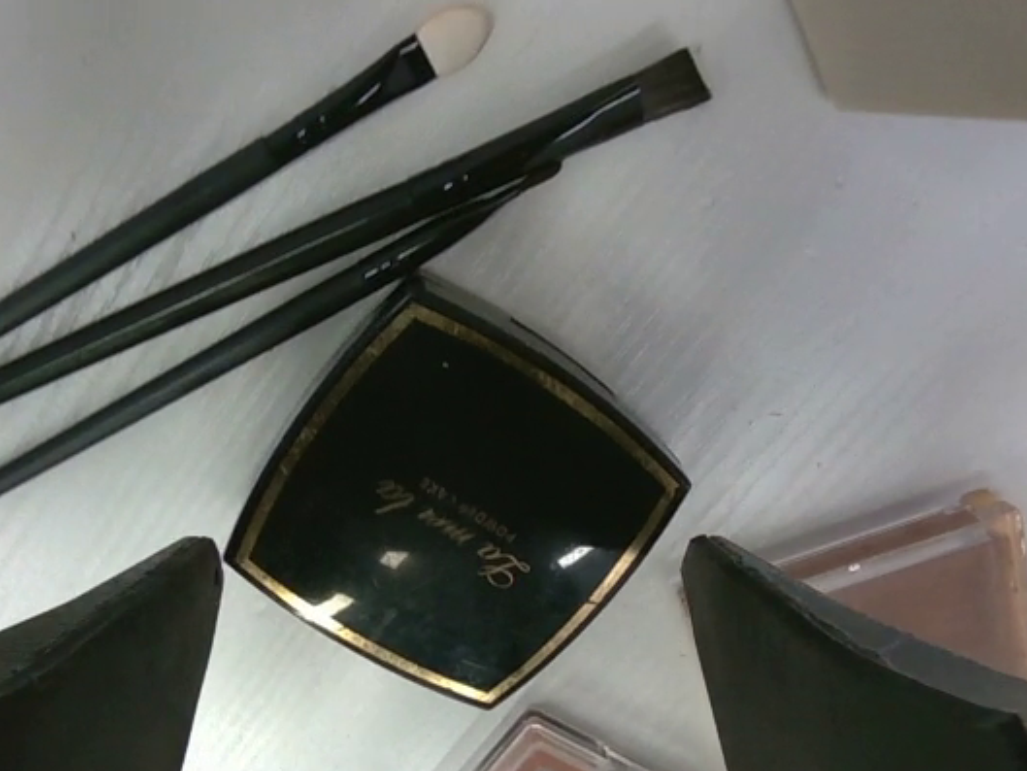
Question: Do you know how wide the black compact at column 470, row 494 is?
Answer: 0.07 meters

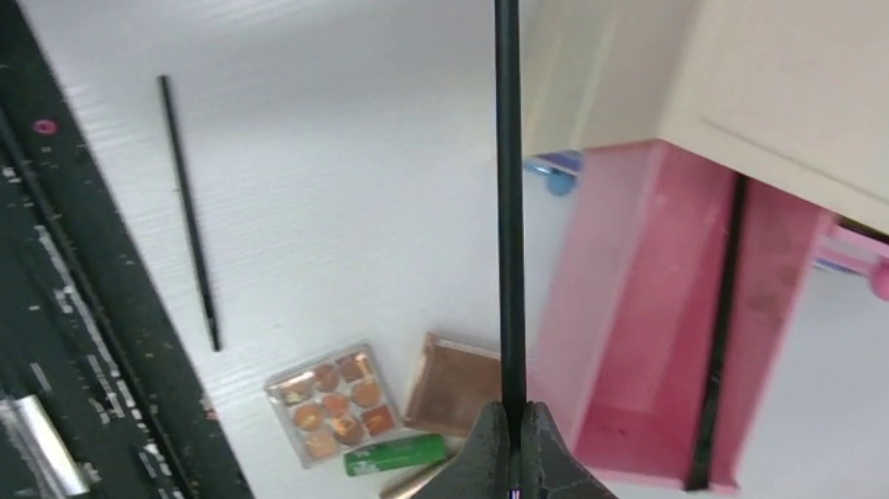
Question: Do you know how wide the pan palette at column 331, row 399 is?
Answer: 0.07 meters

